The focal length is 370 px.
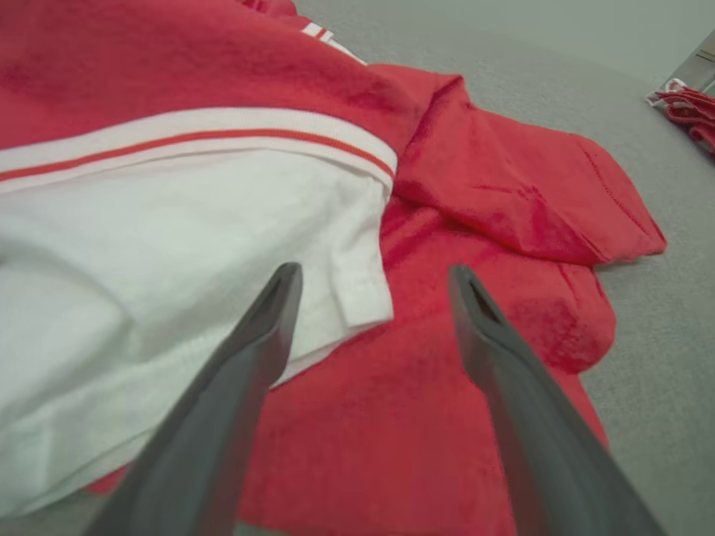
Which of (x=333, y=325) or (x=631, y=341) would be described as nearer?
(x=333, y=325)

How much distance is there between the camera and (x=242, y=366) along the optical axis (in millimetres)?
73

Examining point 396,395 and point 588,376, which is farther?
point 588,376

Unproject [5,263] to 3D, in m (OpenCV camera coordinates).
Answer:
(-0.100, -0.001, 0.101)

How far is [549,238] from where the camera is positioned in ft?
0.57

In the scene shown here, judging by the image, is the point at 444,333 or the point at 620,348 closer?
the point at 444,333

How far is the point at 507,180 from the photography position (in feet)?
0.58

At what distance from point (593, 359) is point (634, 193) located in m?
0.12

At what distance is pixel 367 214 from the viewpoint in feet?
0.43

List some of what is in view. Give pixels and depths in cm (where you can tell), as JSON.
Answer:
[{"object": "red cloth", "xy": [410, 417], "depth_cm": 12.5}, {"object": "white sleeve", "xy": [149, 246]}]

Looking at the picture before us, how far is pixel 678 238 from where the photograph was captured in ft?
0.77

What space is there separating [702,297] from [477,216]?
0.551 ft

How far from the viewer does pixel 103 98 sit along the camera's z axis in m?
0.12

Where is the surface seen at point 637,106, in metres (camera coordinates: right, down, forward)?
(0.302, -0.174, 0.371)

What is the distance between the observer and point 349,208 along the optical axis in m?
0.13

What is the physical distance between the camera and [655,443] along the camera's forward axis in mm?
153

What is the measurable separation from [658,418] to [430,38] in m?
0.31

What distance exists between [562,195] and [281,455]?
0.18 m
